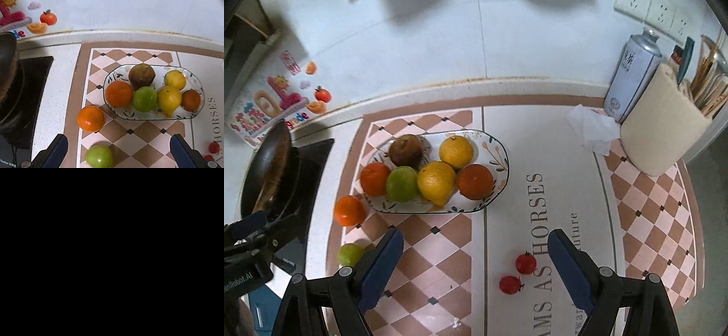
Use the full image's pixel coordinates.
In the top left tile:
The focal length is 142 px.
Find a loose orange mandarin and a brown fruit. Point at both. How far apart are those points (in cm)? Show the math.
Loose orange mandarin: pixel (91, 118), depth: about 29.8 cm
Brown fruit: pixel (142, 77), depth: about 32.8 cm
Offset across the image: about 14.8 cm
Depth offset = 32.8 - 29.8 = 3.0 cm
Distance = sqrt(offset across the image^2 + depth offset^2) = sqrt(14.8^2 + 3.0^2) = 15.1 cm
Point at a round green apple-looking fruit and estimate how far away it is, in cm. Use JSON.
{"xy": [98, 157], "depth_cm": 26.3}
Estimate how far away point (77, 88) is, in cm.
38.4
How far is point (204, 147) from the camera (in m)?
0.31
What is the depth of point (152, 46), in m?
0.45
